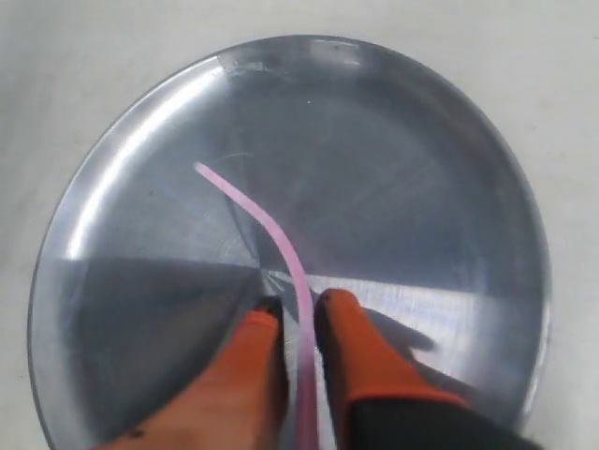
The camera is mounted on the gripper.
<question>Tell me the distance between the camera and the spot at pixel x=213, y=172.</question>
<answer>10.9 inches</answer>
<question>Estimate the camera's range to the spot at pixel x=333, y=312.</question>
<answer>4.1 inches</answer>
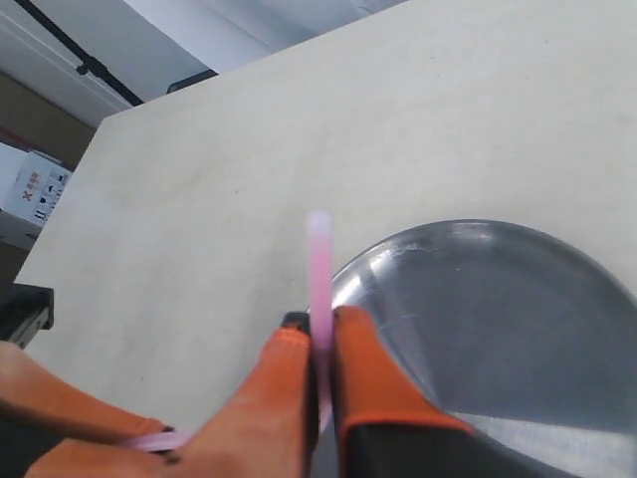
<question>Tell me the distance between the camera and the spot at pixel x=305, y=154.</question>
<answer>22.0 inches</answer>
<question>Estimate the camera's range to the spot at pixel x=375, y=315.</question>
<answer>15.4 inches</answer>
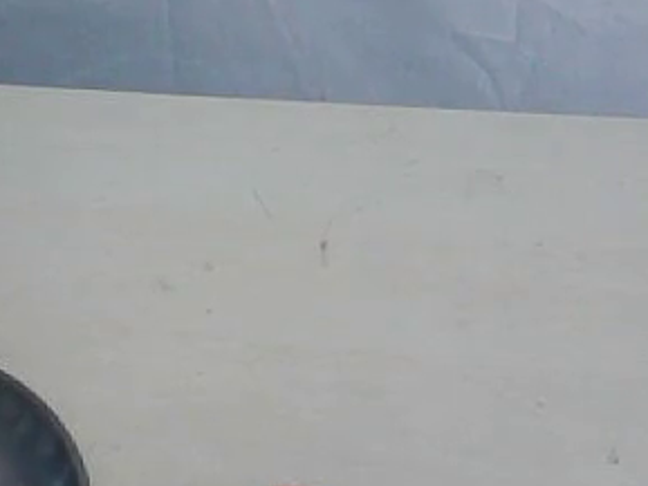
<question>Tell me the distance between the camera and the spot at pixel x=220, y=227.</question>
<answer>22.7 inches</answer>
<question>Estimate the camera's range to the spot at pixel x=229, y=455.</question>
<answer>16.5 inches</answer>
